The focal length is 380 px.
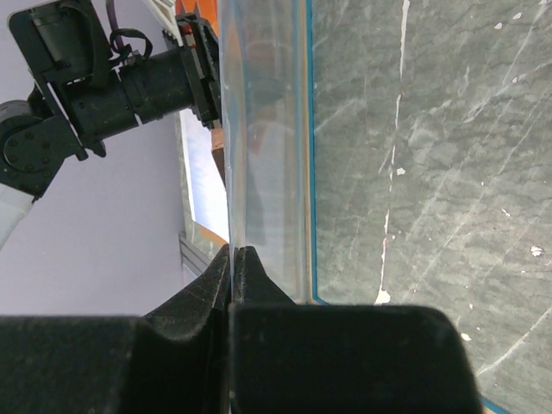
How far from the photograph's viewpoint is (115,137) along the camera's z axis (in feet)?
2.202

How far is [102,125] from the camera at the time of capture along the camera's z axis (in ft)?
1.076

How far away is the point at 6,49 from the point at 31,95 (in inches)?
12.36

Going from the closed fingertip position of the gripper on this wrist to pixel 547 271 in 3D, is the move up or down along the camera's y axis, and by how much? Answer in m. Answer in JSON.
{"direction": "down", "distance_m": 0.023}

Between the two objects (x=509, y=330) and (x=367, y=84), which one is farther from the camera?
(x=367, y=84)

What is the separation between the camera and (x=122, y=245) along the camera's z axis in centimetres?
74.2

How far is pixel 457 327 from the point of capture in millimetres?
311

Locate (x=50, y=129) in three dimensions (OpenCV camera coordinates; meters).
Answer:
(-0.186, -0.064, 0.295)

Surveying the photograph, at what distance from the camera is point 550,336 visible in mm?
256

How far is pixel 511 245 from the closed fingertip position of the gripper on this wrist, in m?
0.209

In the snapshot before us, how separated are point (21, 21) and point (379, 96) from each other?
290 mm

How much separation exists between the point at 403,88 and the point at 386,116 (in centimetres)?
2.7

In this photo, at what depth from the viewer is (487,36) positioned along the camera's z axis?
0.811 ft

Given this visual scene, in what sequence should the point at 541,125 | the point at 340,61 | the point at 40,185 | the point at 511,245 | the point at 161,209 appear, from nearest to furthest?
the point at 541,125 → the point at 511,245 → the point at 40,185 → the point at 340,61 → the point at 161,209

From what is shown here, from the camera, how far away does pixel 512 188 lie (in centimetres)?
25.5

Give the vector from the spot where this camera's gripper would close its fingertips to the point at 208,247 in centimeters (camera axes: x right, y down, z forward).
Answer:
(-11.6, 5.9, 56.2)

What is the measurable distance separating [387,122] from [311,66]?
10.7 centimetres

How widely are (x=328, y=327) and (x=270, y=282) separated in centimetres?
6.8

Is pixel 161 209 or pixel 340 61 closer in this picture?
pixel 340 61

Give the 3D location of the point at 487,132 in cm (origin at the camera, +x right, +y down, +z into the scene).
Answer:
(14.3, -5.1, 26.0)

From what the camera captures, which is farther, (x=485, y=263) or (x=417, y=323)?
(x=485, y=263)

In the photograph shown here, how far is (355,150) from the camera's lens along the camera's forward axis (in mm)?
359

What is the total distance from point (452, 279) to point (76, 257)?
2.133 ft

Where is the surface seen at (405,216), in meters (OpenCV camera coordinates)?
(0.111, 0.008, 0.328)

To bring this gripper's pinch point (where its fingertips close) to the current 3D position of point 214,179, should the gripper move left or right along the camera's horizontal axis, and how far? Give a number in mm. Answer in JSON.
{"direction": "left", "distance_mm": 90}

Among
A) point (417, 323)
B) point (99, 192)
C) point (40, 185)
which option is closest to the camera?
point (417, 323)

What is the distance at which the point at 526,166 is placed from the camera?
24.6 cm
